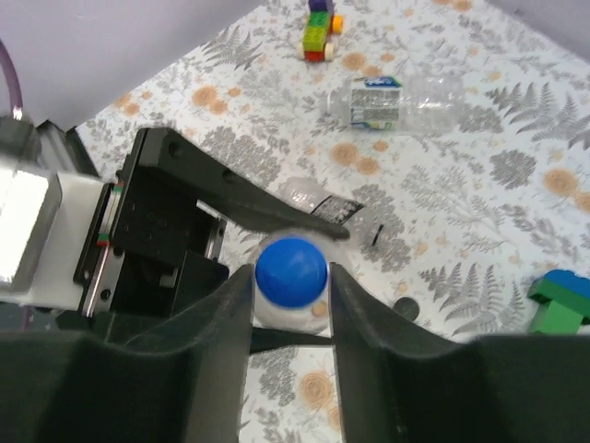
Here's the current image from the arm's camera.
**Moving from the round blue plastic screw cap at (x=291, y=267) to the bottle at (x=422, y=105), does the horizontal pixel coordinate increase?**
yes

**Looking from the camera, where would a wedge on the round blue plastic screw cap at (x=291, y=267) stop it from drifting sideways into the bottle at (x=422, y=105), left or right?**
right

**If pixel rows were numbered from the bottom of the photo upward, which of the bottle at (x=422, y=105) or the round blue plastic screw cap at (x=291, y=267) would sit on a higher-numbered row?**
the bottle

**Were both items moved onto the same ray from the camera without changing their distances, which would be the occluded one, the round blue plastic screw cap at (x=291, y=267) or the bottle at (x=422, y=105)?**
the bottle

